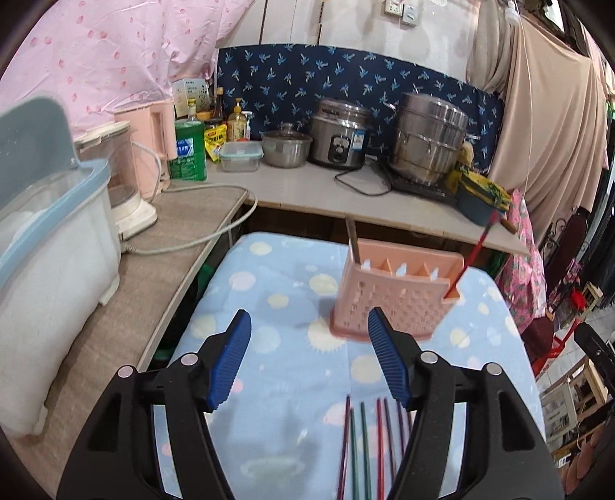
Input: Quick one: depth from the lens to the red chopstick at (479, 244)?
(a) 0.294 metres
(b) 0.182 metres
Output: (a)
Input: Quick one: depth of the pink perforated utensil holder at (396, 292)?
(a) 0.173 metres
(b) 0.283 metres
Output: (b)
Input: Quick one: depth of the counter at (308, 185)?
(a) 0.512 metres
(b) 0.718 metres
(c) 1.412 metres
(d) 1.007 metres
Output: (b)
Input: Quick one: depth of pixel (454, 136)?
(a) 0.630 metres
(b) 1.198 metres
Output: (a)
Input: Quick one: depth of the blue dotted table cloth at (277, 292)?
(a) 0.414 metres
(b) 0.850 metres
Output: (a)
